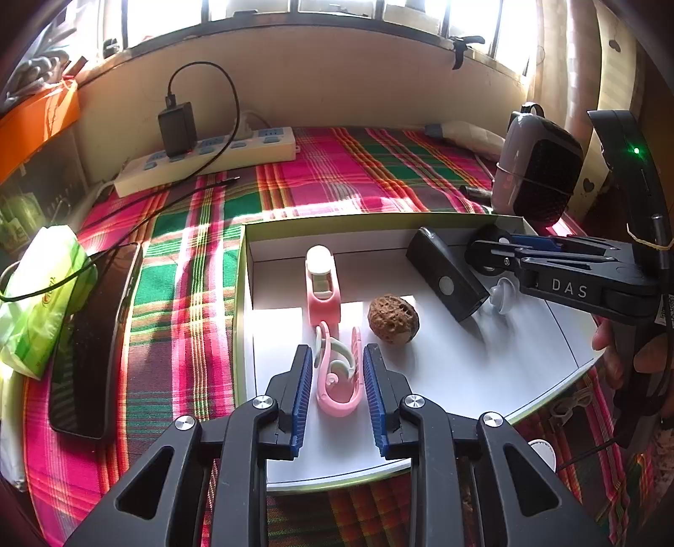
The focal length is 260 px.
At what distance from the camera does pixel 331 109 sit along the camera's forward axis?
37.1 centimetres

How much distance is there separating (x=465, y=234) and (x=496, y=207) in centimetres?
9.8

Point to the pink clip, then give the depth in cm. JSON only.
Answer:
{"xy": [337, 387], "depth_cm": 11.7}

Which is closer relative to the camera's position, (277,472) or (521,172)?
(277,472)

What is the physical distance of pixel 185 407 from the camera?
11.3cm

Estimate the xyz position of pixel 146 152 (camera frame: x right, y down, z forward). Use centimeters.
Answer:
(-31.9, -22.4, 30.6)

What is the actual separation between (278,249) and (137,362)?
124mm

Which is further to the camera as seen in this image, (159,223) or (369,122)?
(369,122)

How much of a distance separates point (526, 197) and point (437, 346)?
0.21 m

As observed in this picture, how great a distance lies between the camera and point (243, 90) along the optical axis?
0.30 m

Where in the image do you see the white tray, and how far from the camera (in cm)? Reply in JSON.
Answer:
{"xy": [442, 379], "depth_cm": 13.5}

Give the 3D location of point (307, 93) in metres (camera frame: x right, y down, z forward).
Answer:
(-0.048, -0.315, 0.337)

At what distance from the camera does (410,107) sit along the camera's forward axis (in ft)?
1.28

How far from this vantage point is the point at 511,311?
0.17 m

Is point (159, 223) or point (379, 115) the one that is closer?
point (159, 223)

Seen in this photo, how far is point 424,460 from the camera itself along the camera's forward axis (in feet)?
0.17

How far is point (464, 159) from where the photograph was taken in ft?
1.20

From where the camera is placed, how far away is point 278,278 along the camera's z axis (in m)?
0.17

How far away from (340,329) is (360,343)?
0.69 inches
